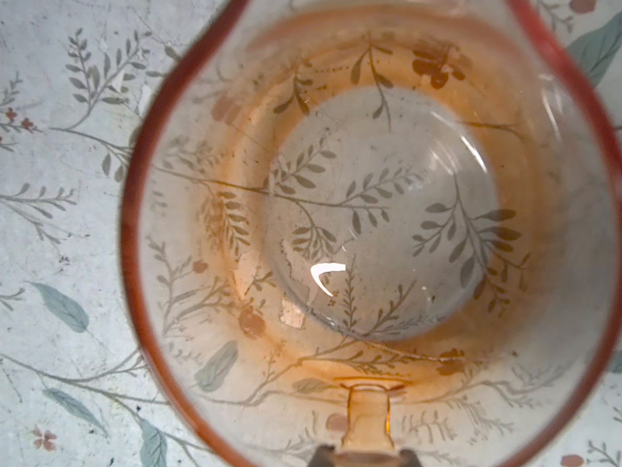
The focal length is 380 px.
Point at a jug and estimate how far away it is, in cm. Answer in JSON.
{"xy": [372, 188], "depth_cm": 13.9}
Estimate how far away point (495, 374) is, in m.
0.148
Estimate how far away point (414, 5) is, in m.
0.130
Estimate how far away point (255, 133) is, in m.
0.138
